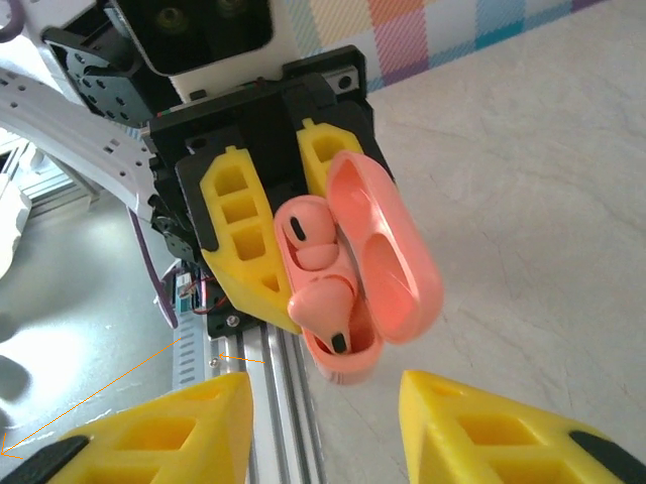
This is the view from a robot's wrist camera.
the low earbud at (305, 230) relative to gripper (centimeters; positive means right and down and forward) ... [-1, -2, 4]
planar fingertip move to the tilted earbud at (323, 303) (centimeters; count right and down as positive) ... [0, -1]
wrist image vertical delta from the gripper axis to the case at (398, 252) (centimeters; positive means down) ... -3
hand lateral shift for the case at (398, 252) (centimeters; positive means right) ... 2
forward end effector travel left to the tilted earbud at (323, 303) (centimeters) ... 2
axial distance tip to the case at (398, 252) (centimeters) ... 2
